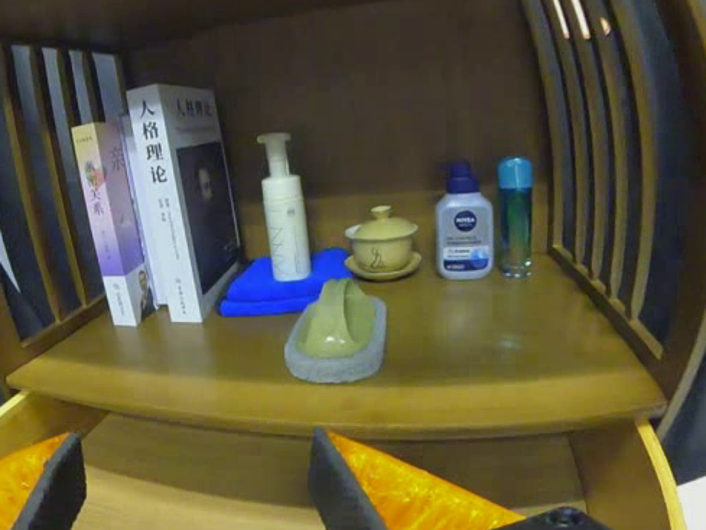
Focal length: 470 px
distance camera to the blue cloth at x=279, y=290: 46.1 centimetres
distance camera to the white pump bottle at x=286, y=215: 49.1 centimetres
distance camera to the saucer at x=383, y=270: 51.4 centimetres
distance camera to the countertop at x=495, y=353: 35.4 centimetres
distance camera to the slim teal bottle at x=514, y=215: 48.2 centimetres
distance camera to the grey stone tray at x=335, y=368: 32.5 centimetres
